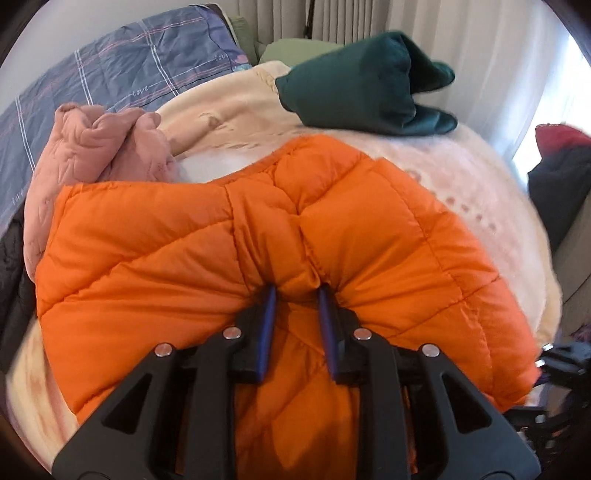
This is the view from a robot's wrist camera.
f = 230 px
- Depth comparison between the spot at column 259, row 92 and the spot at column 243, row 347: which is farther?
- the spot at column 259, row 92
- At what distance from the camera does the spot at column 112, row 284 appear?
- 7.4 centimetres
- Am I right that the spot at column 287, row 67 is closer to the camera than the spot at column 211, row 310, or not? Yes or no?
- no
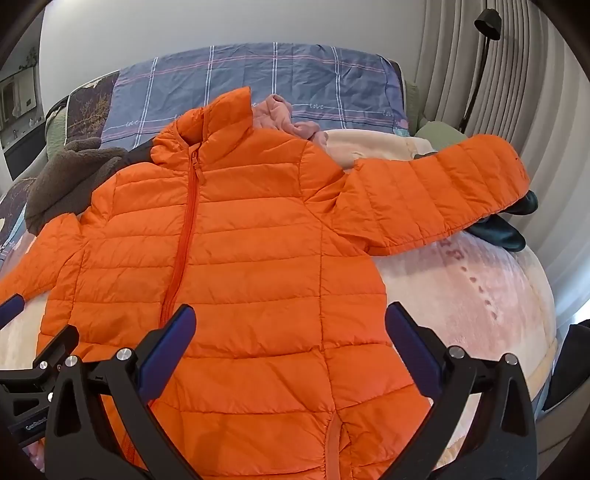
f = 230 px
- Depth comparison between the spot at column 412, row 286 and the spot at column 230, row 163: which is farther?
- the spot at column 230, row 163
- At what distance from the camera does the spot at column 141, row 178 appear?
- 30.6 centimetres
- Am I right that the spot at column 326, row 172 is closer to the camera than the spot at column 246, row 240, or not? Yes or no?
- no
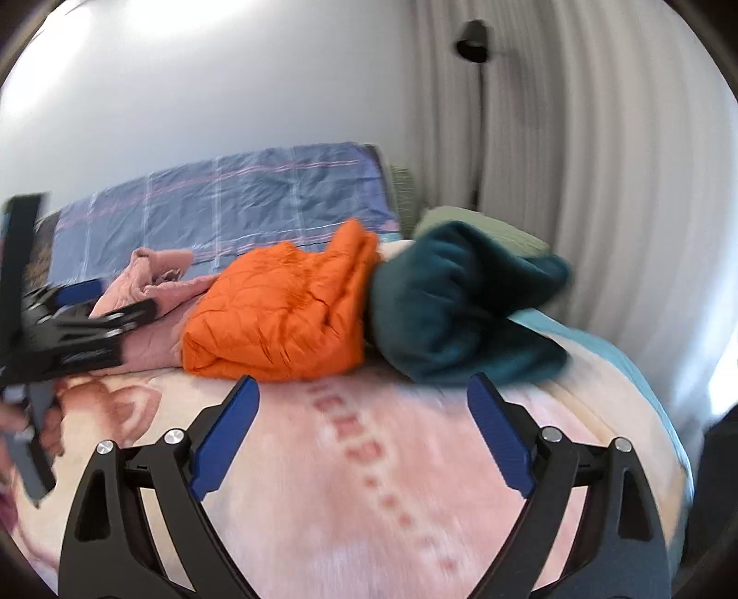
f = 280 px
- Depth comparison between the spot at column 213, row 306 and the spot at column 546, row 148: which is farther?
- the spot at column 546, row 148
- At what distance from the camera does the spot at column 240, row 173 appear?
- 95.7 centimetres
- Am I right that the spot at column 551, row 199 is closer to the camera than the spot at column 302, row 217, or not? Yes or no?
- yes
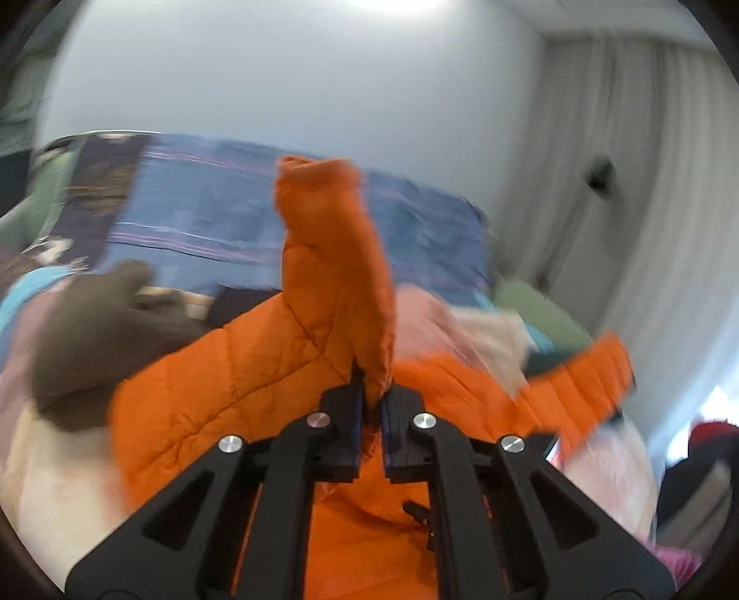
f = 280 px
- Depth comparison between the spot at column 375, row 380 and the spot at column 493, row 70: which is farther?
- the spot at column 493, row 70
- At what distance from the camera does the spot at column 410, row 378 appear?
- 37.1 centimetres
